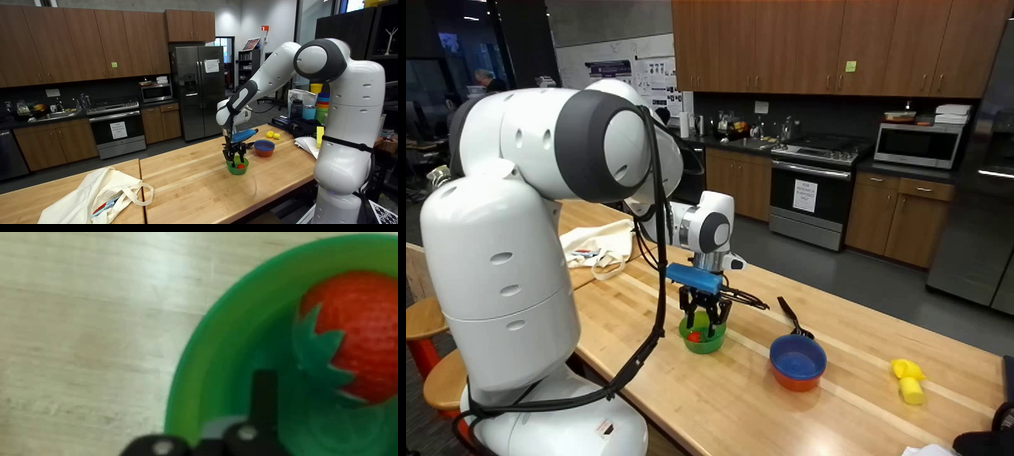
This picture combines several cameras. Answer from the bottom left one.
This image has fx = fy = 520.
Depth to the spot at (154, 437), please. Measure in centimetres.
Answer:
Approx. 11.7 centimetres
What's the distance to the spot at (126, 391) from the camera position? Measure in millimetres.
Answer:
Approx. 207 millimetres
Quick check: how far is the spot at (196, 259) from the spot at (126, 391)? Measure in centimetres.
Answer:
Approx. 5.7 centimetres
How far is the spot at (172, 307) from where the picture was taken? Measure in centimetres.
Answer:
Approx. 20.3 centimetres
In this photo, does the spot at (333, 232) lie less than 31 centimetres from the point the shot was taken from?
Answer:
Yep
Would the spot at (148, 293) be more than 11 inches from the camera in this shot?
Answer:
Nope
